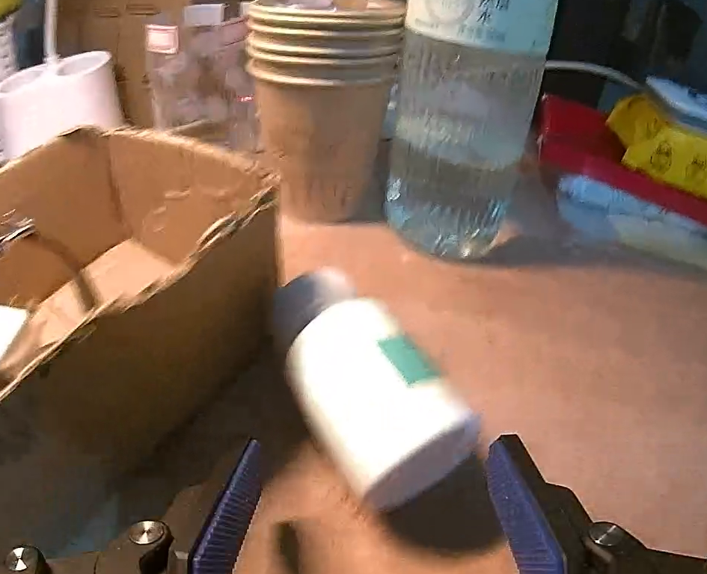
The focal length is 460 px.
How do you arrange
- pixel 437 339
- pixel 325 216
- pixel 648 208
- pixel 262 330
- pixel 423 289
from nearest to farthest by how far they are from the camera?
pixel 262 330
pixel 437 339
pixel 423 289
pixel 325 216
pixel 648 208

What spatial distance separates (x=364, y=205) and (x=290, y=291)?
0.121m

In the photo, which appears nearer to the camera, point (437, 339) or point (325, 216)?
point (437, 339)

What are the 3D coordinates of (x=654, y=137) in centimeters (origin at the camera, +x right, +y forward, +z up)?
(18.3, 23.1, 9.6)

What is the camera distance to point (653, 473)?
0.143 metres

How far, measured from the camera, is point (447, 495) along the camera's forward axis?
5.50 inches

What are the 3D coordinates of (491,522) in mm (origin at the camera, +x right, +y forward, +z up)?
(45, 132, -77)

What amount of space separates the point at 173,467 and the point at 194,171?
106 mm

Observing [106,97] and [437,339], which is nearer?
[437,339]

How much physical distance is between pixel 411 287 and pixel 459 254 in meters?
0.035

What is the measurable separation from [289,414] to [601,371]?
0.441ft

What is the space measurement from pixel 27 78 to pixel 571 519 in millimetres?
375

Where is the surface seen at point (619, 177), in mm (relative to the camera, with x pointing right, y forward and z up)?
(170, 258, 74)

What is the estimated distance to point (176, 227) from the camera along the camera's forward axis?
0.188 metres

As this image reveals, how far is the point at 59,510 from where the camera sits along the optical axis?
0.334 feet

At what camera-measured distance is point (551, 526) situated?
0.072 metres

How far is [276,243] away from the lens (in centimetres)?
14.7

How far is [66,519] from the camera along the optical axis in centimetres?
10.6

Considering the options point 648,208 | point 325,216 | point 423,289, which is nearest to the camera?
point 423,289

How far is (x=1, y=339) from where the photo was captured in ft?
0.470

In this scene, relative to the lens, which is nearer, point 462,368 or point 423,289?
point 462,368

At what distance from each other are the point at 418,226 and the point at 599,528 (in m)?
0.177

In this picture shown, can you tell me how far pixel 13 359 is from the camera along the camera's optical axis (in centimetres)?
14.4
